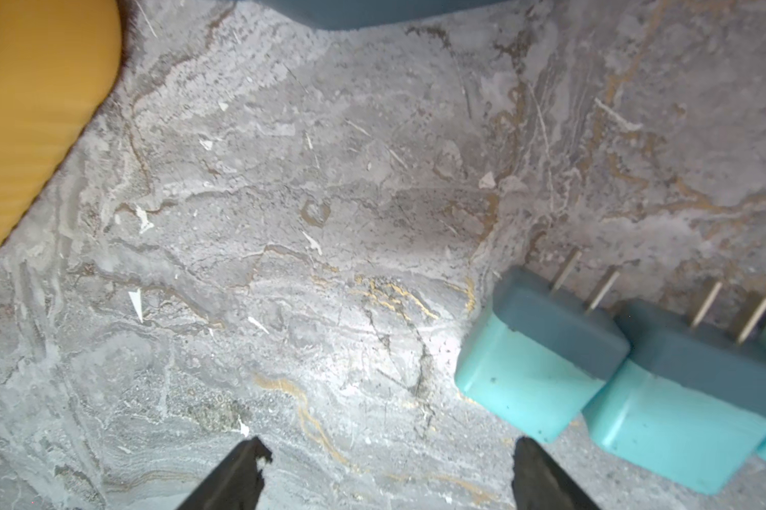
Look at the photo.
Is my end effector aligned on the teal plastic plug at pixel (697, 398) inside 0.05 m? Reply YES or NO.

NO

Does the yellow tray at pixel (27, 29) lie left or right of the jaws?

left

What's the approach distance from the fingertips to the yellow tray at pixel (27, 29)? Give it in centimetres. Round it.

9

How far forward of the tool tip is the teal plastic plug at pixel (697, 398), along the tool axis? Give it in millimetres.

15

